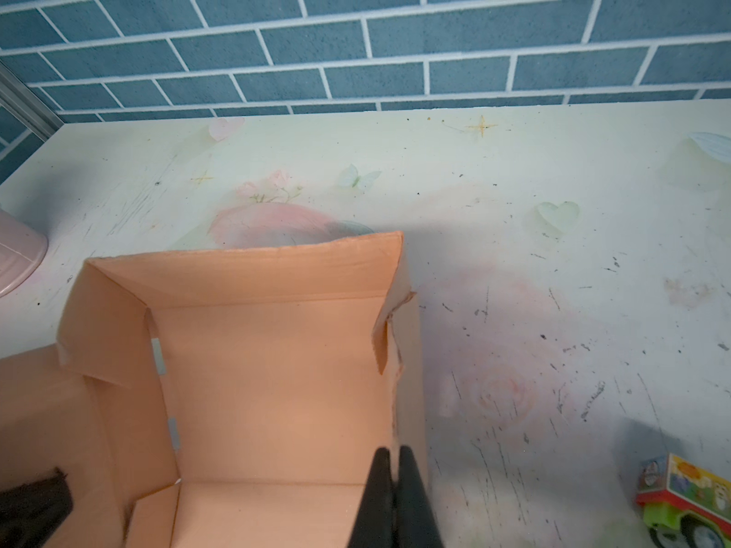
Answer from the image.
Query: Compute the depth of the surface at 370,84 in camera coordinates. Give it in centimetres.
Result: 38.8 centimetres
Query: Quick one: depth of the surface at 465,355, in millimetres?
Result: 214 millimetres
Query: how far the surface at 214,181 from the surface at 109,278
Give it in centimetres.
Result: 26.4 centimetres
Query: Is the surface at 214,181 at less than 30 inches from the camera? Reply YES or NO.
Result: YES
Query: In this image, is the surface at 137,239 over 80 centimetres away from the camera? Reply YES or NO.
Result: NO
